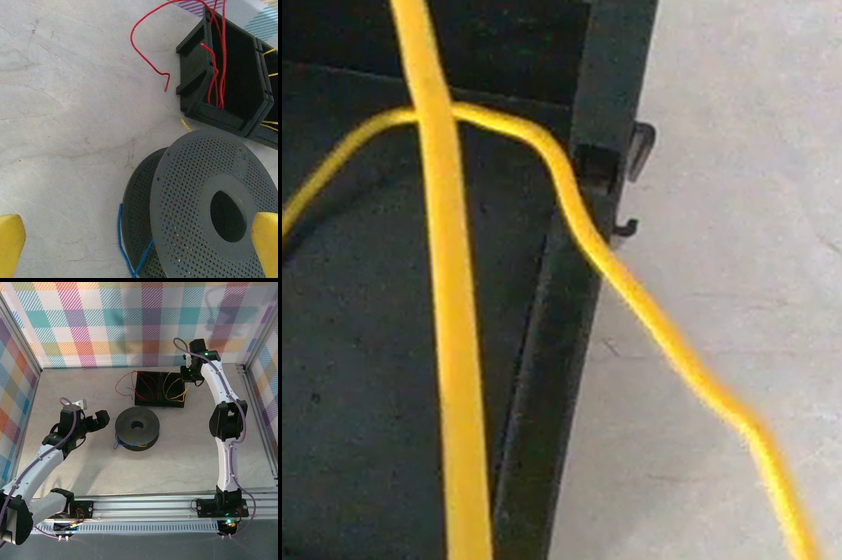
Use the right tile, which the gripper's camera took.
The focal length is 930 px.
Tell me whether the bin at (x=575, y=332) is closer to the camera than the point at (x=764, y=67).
Yes.

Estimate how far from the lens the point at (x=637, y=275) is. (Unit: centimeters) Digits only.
22.1

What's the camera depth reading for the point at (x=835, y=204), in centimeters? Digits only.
22.2

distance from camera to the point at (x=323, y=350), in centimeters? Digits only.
21.8

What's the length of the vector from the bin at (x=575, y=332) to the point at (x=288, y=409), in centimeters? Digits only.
10.3

